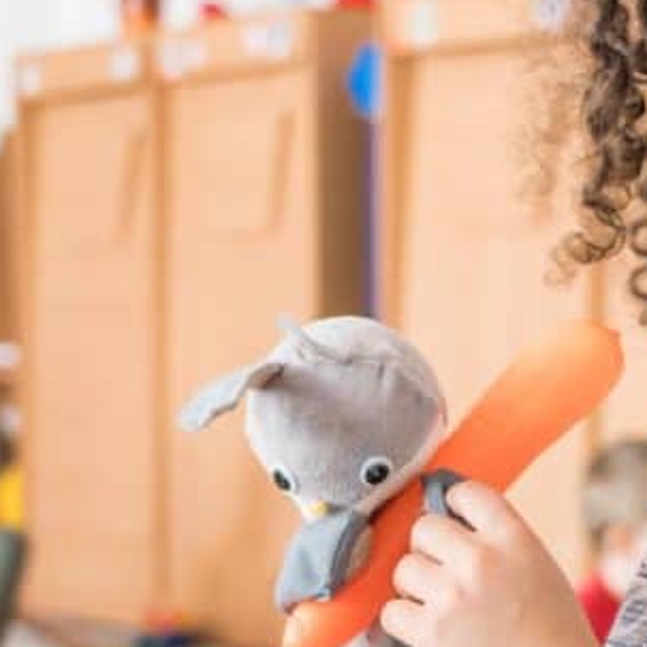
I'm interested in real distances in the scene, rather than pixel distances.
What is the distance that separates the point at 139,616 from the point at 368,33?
3.63 feet

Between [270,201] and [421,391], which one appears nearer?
[421,391]

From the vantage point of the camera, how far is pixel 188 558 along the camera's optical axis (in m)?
3.51

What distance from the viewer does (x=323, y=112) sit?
318cm

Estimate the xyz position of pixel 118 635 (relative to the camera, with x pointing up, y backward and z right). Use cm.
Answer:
(-54, -363, -35)

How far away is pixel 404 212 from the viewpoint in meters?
3.00

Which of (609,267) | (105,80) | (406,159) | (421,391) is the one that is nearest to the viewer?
(421,391)

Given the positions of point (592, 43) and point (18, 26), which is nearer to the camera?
point (592, 43)

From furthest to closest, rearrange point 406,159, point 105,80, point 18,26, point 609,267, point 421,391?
point 18,26 → point 105,80 → point 406,159 → point 609,267 → point 421,391

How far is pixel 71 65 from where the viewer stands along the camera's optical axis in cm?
379

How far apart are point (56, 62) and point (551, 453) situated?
1547 mm

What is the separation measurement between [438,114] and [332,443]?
220 cm

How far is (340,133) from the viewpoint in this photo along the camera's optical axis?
3.20m

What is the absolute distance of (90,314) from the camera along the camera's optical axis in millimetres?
3754

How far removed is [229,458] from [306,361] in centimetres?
260

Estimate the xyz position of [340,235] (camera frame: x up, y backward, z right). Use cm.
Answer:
(13, -321, 3)

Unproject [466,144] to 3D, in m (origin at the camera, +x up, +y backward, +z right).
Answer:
(0.25, -2.88, 0.20)

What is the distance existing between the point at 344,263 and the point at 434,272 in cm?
33

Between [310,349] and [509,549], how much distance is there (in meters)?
0.16

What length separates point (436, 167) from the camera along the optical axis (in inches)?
116

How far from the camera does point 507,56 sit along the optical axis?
2788 mm

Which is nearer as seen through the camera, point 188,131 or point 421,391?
point 421,391

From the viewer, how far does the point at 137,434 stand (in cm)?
362
